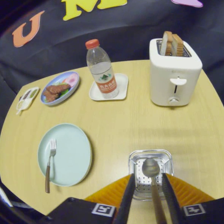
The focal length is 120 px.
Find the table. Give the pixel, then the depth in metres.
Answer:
[130, 123], 0.342 metres

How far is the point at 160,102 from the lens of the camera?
0.328 meters

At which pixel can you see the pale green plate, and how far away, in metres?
(65, 154), 0.328 metres

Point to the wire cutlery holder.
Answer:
(141, 183)

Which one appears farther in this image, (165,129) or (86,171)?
(165,129)

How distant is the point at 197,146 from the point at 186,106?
148 millimetres

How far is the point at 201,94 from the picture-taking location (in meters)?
0.337

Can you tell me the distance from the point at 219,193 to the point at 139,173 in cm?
22.3

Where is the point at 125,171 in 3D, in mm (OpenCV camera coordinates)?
(23, 159, 261)

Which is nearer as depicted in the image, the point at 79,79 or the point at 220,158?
the point at 220,158

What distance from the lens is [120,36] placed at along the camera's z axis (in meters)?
0.516

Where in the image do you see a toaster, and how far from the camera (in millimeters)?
(174, 74), 223 millimeters

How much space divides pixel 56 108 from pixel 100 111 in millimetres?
213

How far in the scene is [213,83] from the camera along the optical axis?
1.810ft

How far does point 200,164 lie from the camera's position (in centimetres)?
21.2

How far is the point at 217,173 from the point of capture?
0.581 ft

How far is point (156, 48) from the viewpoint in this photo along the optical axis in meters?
0.274

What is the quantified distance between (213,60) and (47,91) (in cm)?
88.3

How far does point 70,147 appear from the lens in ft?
1.099

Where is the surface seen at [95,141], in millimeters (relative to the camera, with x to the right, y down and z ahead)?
(-51, 91, 335)

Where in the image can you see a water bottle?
(101, 69)

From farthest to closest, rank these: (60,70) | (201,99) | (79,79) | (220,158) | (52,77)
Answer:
(60,70) → (52,77) → (79,79) → (201,99) → (220,158)
